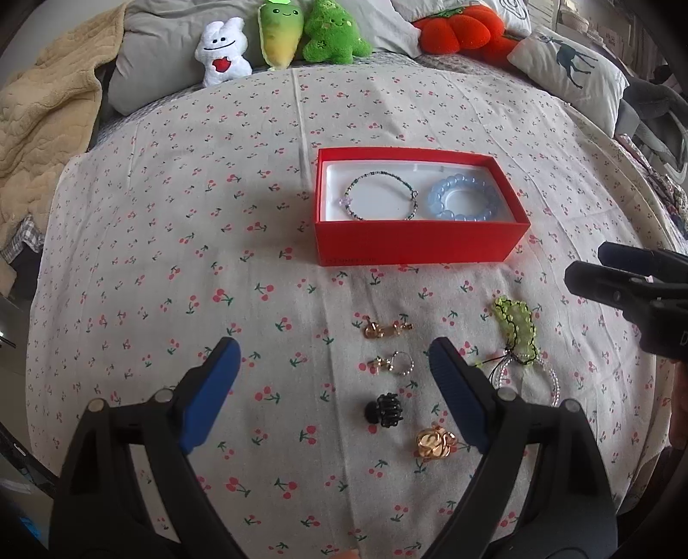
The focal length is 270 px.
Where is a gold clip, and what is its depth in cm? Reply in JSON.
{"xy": [373, 330], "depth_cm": 19.3}
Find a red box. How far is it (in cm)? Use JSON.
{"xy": [376, 241], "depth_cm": 19.4}
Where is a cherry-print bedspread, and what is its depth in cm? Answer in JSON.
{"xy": [180, 241], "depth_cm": 24.1}
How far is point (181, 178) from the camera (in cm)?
28.7
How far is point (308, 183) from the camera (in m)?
0.273
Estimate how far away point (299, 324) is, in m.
0.194
